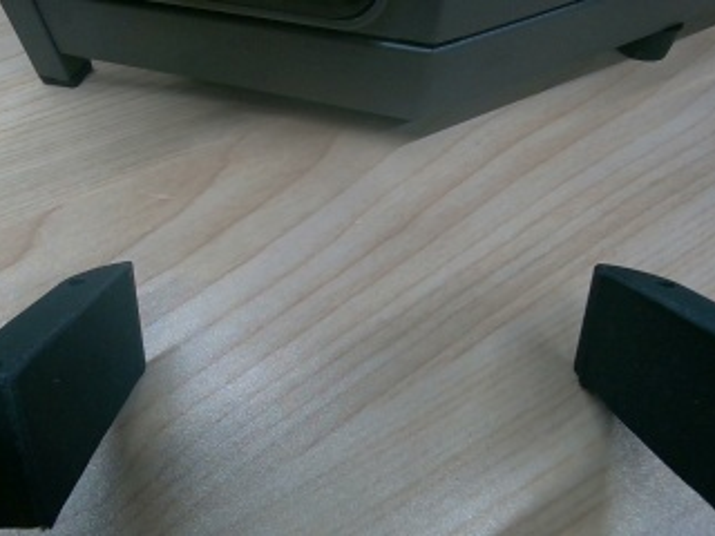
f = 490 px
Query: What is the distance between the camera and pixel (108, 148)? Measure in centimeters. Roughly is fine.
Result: 18 cm.
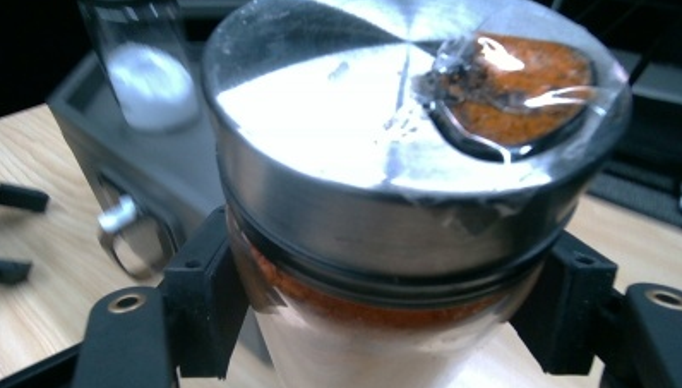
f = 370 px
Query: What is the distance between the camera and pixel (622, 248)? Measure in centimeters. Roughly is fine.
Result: 42 cm.
